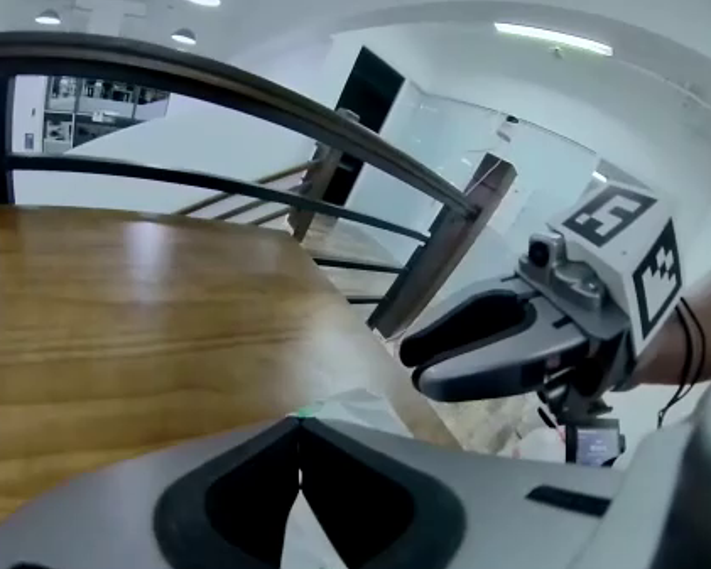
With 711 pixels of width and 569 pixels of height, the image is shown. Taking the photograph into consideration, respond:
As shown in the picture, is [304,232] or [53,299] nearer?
[53,299]

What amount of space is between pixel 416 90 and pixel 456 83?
0.607 meters

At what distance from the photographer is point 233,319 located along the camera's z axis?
27.0 centimetres

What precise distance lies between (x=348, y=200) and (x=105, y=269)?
4.226m

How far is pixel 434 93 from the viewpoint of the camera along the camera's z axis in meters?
3.473

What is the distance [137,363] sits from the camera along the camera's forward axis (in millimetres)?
163

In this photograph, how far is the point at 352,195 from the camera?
423.7 centimetres

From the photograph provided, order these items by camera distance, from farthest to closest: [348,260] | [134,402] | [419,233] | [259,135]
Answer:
[259,135]
[419,233]
[348,260]
[134,402]

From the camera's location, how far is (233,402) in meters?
0.191

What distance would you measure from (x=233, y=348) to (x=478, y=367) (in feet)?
0.723

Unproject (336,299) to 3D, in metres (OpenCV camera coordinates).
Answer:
(-0.031, 0.026, 0.436)

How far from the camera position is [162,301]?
230mm

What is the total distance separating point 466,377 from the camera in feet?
0.436

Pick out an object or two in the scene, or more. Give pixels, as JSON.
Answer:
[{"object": "wet wipes pack", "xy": [318, 566]}]

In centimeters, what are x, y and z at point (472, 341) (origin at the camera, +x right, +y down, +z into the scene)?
(9.5, 4.5, 20.3)

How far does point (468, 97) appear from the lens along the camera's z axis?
3146mm

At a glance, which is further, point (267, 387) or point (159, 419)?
point (267, 387)

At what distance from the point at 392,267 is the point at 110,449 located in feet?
3.725
